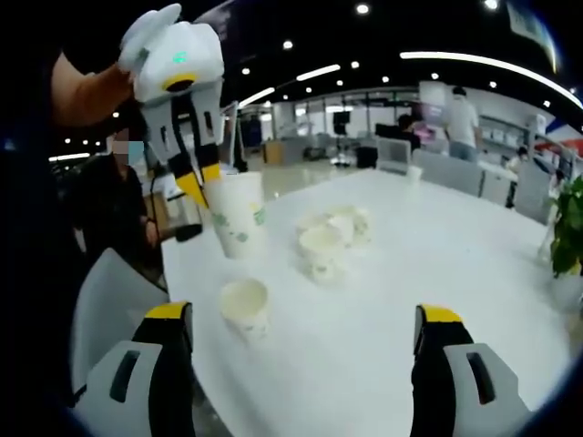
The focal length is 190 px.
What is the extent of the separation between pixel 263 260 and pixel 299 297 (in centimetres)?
13.7

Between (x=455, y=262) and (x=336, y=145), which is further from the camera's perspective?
(x=336, y=145)

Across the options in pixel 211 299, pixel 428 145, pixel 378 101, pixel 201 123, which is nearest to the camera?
pixel 201 123

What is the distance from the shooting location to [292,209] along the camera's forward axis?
0.67 metres

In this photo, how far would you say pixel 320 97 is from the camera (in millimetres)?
4874

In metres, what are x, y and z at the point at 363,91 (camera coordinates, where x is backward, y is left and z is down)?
(-4.335, -1.781, -3.660)

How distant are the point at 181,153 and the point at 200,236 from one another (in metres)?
0.45

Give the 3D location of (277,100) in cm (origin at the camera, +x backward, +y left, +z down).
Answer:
(-511.7, 69.4, -373.9)

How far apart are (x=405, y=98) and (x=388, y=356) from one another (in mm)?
5586

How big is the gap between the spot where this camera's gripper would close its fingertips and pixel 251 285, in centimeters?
14.6

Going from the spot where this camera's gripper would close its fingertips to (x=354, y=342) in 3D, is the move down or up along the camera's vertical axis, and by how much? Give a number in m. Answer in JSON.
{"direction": "down", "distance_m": 0.118}

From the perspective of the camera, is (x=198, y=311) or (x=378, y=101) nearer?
(x=198, y=311)

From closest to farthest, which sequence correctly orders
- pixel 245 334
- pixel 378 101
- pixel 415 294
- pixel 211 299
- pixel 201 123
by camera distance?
pixel 201 123
pixel 245 334
pixel 415 294
pixel 211 299
pixel 378 101

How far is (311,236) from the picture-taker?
0.35 m

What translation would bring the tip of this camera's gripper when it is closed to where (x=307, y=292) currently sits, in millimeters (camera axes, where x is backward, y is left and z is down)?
(-202, -2, 73)

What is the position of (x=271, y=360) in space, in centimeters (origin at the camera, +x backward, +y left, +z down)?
(-21.4, 3.8, 19.1)

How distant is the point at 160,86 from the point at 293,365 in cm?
33.0

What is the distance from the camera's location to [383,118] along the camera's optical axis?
14.340 feet

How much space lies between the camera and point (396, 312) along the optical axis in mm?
262

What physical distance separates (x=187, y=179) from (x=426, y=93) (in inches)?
207.91

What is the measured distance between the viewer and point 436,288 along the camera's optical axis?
0.29 meters

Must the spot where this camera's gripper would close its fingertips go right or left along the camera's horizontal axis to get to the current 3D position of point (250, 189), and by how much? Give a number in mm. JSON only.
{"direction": "left", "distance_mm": 60}

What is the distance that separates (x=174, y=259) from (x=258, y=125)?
5.61 metres

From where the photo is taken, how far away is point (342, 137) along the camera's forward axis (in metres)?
4.78

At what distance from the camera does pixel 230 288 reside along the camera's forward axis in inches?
9.65

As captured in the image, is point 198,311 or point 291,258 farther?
point 291,258

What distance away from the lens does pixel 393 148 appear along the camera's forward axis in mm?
2030
